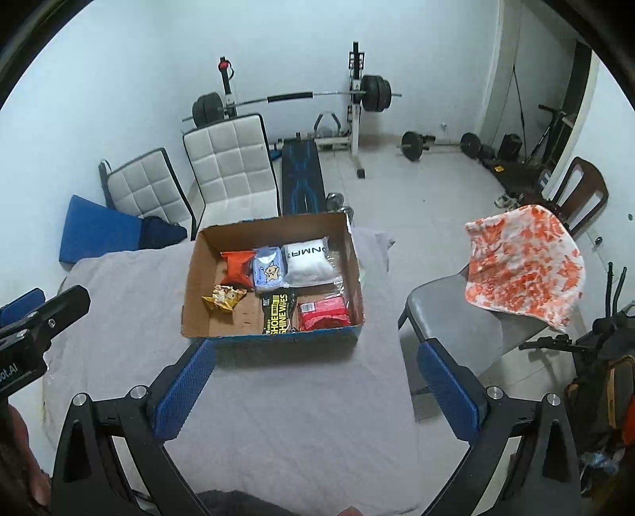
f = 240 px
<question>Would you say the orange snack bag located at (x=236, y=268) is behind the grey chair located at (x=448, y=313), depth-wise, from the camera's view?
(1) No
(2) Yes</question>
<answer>1</answer>
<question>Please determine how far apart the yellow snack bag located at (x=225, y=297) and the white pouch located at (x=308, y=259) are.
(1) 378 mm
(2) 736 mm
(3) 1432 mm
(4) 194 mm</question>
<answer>4</answer>
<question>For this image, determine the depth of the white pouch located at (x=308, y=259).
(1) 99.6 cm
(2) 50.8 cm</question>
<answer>2</answer>
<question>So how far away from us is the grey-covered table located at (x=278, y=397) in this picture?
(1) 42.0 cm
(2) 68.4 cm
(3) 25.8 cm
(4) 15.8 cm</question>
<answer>1</answer>
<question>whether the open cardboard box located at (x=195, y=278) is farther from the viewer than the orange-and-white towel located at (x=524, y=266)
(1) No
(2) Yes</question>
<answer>1</answer>
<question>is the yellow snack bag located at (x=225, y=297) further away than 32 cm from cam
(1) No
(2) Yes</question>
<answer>2</answer>
